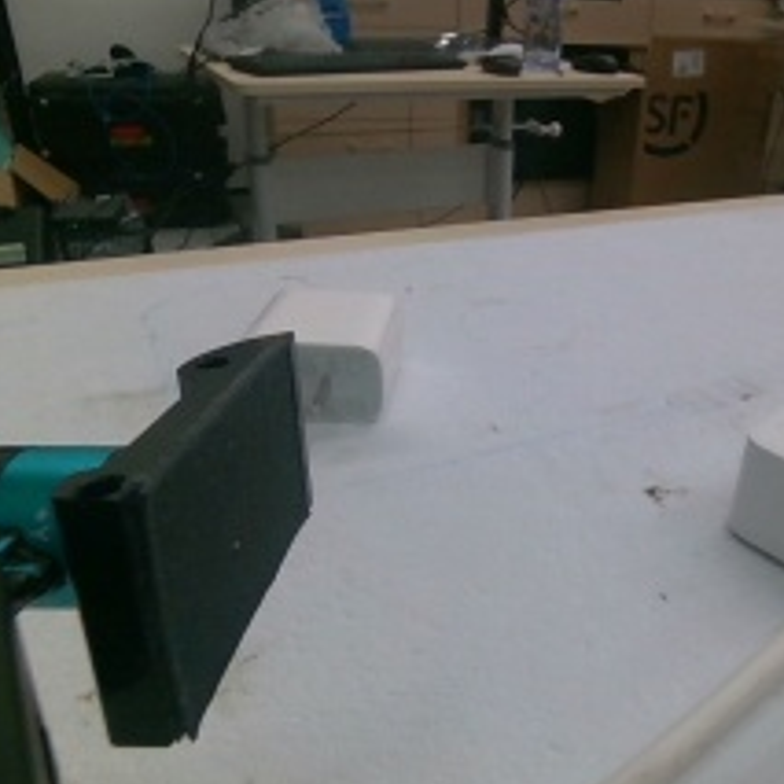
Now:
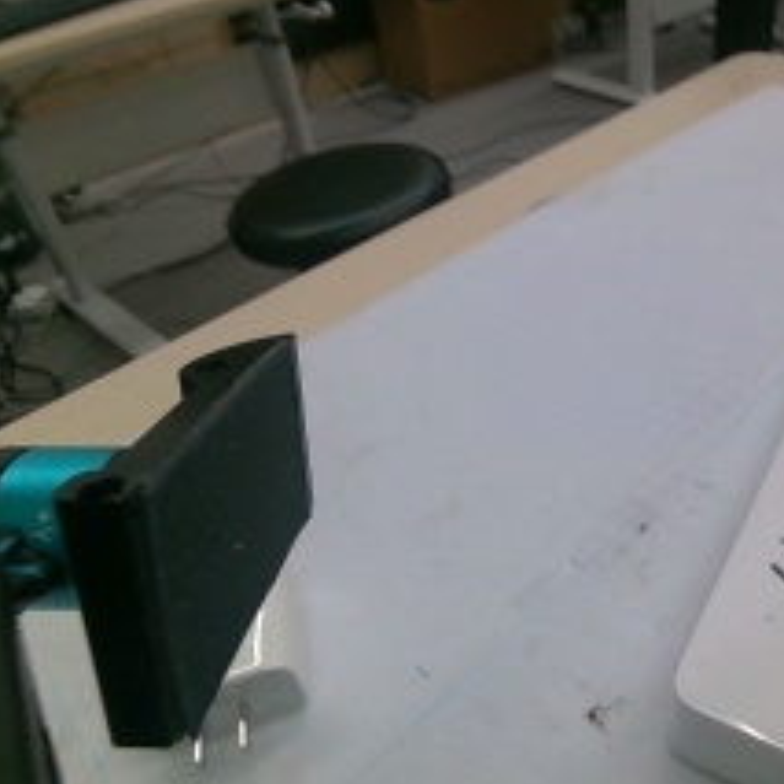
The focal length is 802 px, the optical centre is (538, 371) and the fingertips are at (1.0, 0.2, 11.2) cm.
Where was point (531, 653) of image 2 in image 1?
[606, 442]
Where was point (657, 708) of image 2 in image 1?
[718, 503]
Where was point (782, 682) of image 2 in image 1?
out of view
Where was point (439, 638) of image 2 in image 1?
[520, 414]
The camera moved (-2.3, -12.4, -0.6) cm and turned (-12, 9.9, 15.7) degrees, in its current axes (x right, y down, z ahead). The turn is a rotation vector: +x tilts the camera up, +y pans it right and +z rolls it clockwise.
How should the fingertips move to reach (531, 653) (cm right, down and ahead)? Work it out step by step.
Same point in image 1: (606, 442)
Lens distortion: small
With the camera's turn undone = (606, 442) rotated by (12, -9.9, -15.7) degrees = (462, 273)
Disparity in y = 273 - 653 = -380 px
Pixels from centre = 273 - 371 = -98 px
Depth = (focal length * move down - pixels from centre * move ahead) / disparity = (802 * (-12.4) - (-98) * (-0.6)) / (-380) = (-9944.8 - 58.8) / (-380) = -10003.6 / (-380) = 26.3 cm
Right of the camera = (x - centre x) * depth / focal length = (531 - 538) * 26.3 / 802 = -0.2 cm
Down from the camera = (y - centre y) * depth / focal length = (653 - 371) * 26.3 / 802 = 9.2 cm
From the fingertips = (right, down, depth) - fingertips = (-0.2, 9.2, 26.3) - (1.0, 0.2, 11.2) = (-1.2, 9.0, 15.1) cm
Between the fingers? no
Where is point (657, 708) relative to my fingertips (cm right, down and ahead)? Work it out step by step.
Same point in image 1: (718, 503)
Lens distortion: small
With the camera's turn undone = (718, 503) rotated by (12, -9.9, -15.7) degrees = (582, 301)
Disparity in y = 301 - 708 = -407 px
Pixels from centre = 301 - 371 = -70 px
Depth = (focal length * move down - pixels from centre * move ahead) / disparity = (802 * (-12.4) - (-70) * (-0.6)) / (-407) = (-9944.8 - 42) / (-407) = -9986.8 / (-407) = 24.5 cm
Right of the camera = (x - centre x) * depth / focal length = (657 - 538) * 24.5 / 802 = 3.6 cm
Down from the camera = (y - centre y) * depth / focal length = (708 - 371) * 24.5 / 802 = 10.3 cm
From the fingertips = (right, down, depth) - fingertips = (3.6, 10.3, 24.5) - (1.0, 0.2, 11.2) = (2.6, 10.1, 13.3) cm
Between the fingers? no
